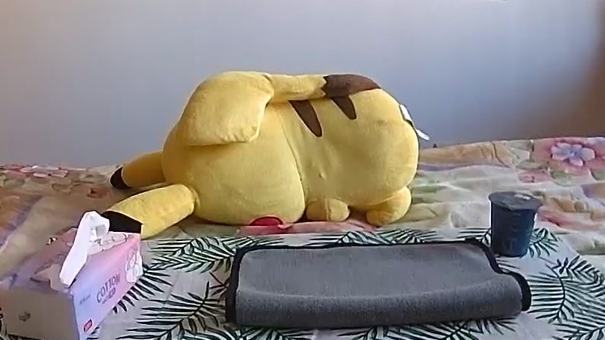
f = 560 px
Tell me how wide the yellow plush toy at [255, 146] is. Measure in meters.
About 0.208 meters.
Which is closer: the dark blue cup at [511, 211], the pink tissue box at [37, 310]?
The pink tissue box.
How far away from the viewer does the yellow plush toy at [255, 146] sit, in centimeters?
About 77.2 centimeters.
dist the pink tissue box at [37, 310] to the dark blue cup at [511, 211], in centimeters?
About 51.8 centimeters.
